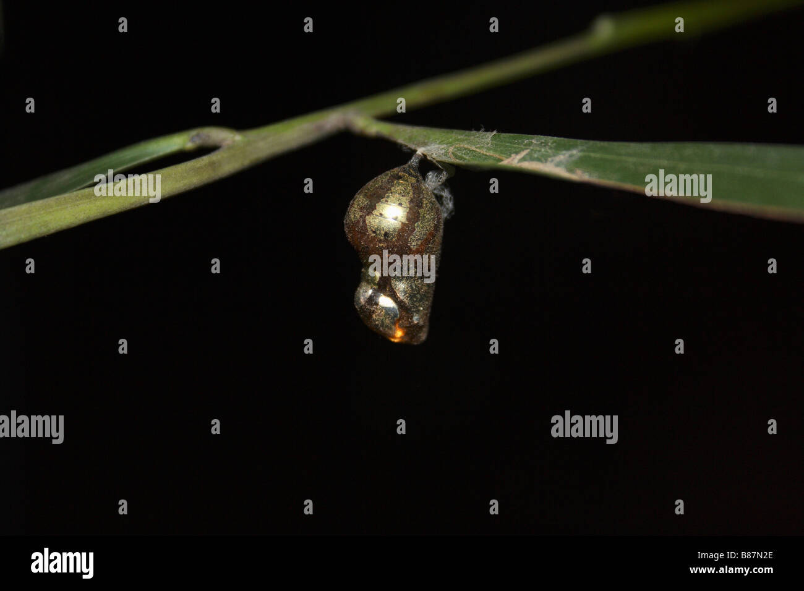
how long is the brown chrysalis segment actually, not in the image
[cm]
about 1.8 cm
